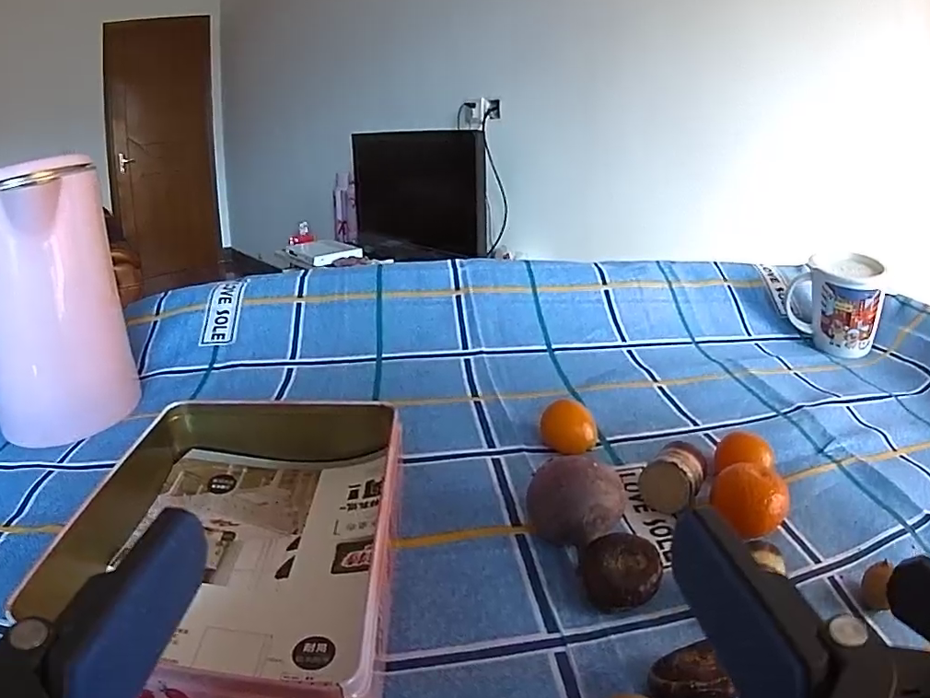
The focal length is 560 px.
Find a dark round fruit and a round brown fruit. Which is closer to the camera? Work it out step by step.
Dark round fruit: at (618, 564), depth: about 23.3 cm
Round brown fruit: at (577, 496), depth: about 25.6 cm
Comparison: 23.3 < 25.6
Closer to the camera: dark round fruit
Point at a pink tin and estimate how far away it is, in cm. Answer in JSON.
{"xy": [296, 683], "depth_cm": 15.2}
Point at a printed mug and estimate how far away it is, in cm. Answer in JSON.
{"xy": [838, 289], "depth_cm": 46.7}
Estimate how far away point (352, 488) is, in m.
0.320
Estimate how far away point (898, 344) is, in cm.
46.5
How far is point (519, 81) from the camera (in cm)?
168.6
